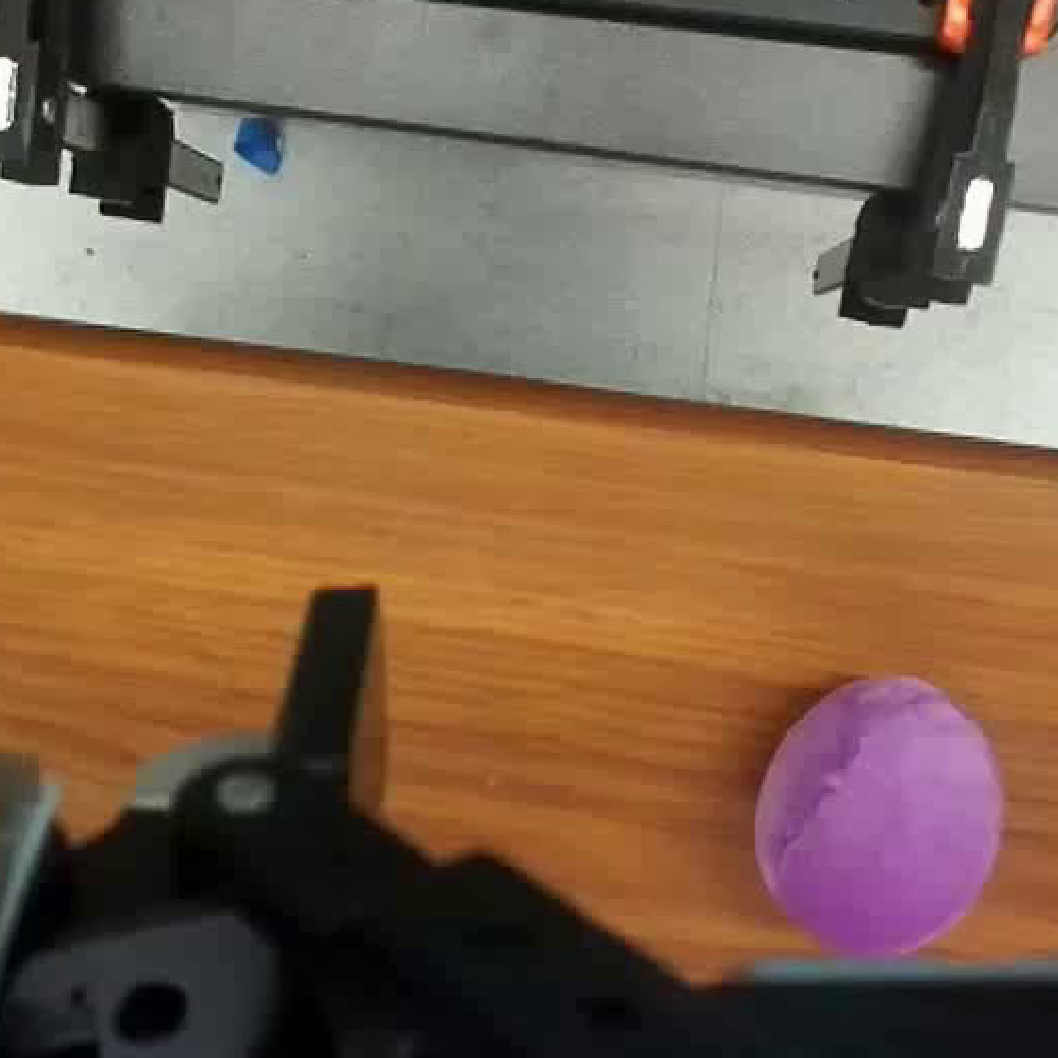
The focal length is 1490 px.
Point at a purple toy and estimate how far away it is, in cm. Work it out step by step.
Pixel: (875, 814)
Edges: (787, 911), (974, 724)
Apparent span = sqrt((974 - 787)**2 + (911 - 724)**2) = 264 px
Actual span ~ 6.3 cm
Distance from the camera = focal length * actual span / apparent span = 1490 * 6.3 / 264 = 35.6 cm
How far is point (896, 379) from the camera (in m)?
1.161
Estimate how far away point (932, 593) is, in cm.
40.3
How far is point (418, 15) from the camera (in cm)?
44.3
